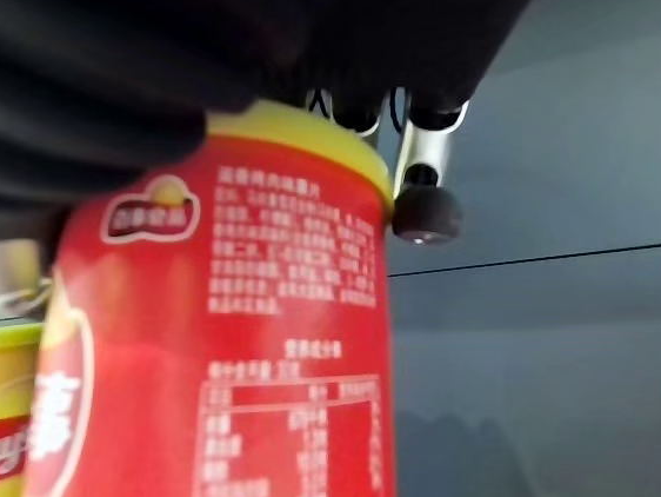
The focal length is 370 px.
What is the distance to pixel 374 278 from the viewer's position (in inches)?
3.10

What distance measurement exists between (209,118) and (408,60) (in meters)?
0.037

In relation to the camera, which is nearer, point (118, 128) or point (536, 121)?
point (118, 128)

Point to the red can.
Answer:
[215, 385]

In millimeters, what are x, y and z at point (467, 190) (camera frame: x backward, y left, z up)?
(-250, -89, 38)

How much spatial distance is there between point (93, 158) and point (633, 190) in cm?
25.4

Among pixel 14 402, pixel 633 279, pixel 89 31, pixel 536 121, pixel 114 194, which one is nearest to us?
pixel 89 31

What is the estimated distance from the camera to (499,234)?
0.779ft

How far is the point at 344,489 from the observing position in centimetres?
6.1

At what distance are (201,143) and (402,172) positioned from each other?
0.236 ft

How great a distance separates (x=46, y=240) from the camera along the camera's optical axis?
71 millimetres

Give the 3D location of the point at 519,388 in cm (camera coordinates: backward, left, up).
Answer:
(-21.9, -11.1, -8.2)

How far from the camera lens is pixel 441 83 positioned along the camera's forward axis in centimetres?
7.8

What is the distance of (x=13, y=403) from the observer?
0.387 feet

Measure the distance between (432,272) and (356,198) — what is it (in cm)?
18.7

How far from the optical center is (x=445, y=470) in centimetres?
22.8

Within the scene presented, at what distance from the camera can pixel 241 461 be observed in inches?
2.12
